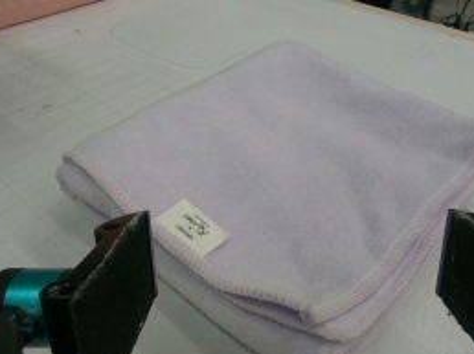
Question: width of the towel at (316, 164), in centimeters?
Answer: 16.0 centimeters

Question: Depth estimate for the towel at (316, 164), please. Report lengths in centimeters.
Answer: 21.5 centimeters

